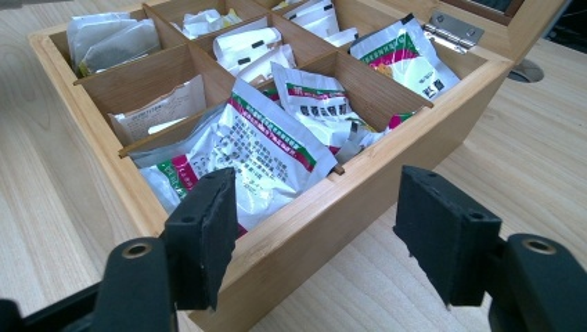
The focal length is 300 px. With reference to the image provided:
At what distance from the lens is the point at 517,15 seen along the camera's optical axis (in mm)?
184

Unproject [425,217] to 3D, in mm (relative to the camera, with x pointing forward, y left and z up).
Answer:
(82, -36, -14)

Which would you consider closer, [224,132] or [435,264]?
[435,264]

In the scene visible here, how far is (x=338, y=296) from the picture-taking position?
170 mm

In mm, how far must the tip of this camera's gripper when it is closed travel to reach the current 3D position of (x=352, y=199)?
31

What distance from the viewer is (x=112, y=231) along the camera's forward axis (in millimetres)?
194

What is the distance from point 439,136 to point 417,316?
0.102m

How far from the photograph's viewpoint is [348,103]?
0.198m

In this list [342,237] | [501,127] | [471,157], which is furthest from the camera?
[501,127]

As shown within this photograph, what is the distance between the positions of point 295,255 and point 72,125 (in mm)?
237

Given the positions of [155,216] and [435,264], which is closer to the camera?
[435,264]

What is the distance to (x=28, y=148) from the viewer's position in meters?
0.237

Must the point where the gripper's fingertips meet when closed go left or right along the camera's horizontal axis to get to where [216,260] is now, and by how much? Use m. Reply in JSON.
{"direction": "left", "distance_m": 0.028}

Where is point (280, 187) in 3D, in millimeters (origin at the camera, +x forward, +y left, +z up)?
(146, 6, -10)

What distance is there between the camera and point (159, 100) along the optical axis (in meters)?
0.190

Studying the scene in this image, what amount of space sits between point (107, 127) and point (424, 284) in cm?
19.2

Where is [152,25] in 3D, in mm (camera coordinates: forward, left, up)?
(222, 103, 105)

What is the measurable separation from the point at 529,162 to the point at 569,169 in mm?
28

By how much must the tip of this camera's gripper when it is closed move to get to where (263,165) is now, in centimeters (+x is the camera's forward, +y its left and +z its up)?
(3.9, 2.3, 0.9)

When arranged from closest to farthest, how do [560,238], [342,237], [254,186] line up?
[254,186], [342,237], [560,238]

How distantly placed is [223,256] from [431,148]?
0.149 m

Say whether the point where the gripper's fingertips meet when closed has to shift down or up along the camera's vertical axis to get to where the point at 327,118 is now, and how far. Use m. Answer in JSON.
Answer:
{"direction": "up", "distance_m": 0.037}

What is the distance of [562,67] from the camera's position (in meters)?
0.317

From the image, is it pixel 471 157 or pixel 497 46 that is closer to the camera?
pixel 497 46

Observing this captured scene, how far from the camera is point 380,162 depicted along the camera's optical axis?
136mm

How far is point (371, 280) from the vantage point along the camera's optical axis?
17.6 centimetres

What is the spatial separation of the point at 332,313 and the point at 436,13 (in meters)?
0.214
